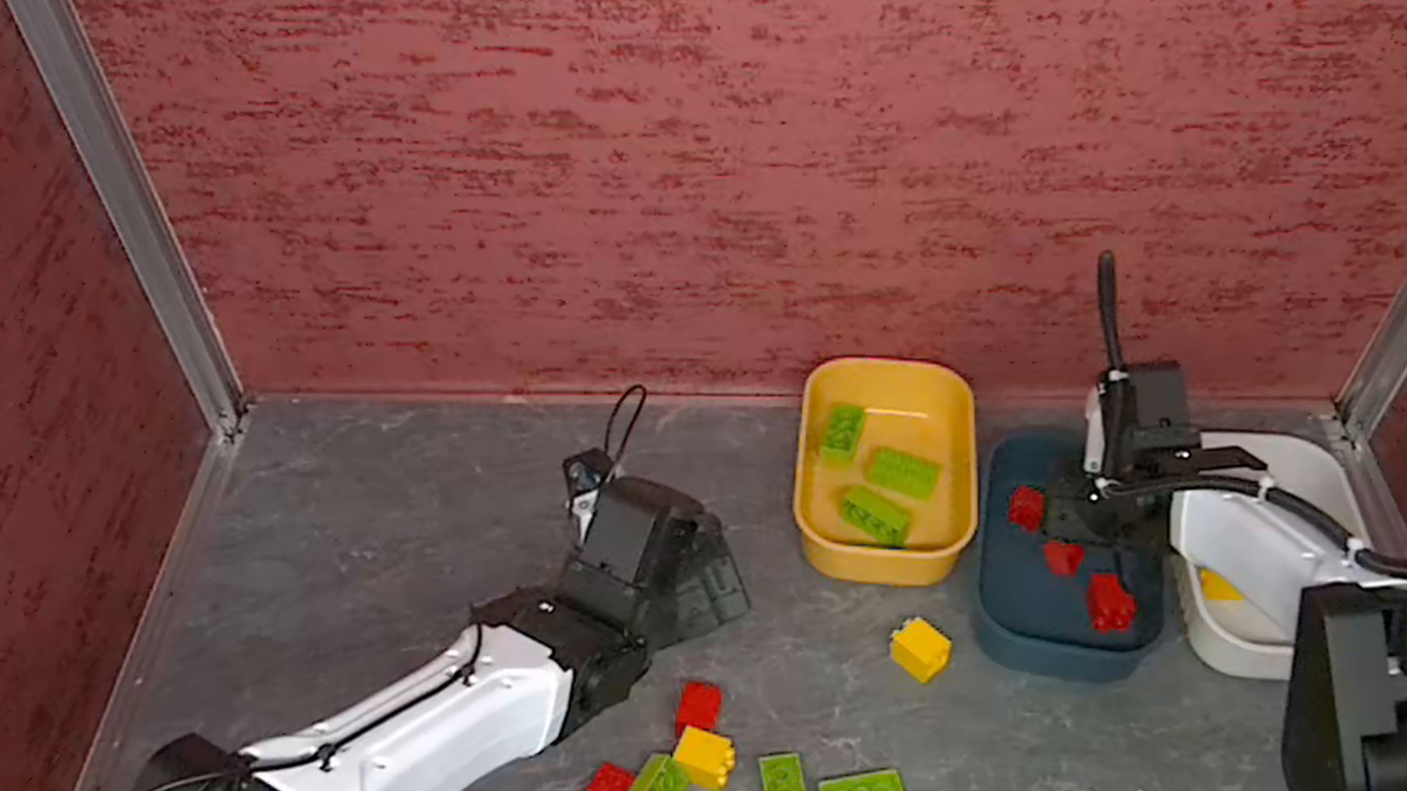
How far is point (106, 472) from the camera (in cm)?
106.0
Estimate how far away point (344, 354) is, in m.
1.230
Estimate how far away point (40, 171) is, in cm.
96.2
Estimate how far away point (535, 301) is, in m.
1.173
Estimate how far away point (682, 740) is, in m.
0.961
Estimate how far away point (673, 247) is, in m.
1.119
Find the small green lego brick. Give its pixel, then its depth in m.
(784, 783), 0.947 m
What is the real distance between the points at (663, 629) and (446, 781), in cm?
23.1
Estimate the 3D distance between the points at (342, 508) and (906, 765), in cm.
59.0
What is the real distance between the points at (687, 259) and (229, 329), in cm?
47.8
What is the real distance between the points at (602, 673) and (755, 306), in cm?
59.9
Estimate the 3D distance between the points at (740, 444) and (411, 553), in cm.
34.0
